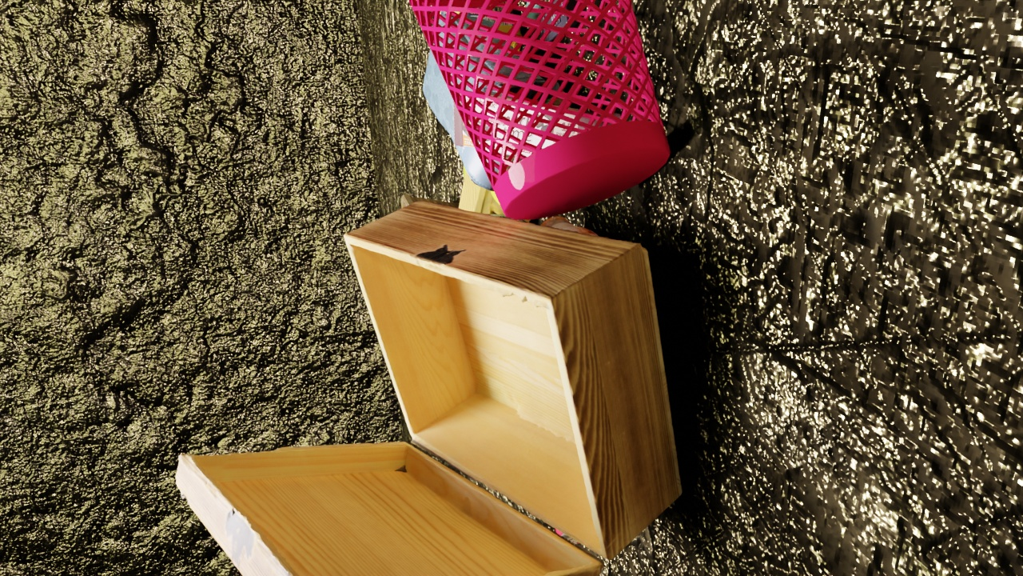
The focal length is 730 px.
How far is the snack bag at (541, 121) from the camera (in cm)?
64.2
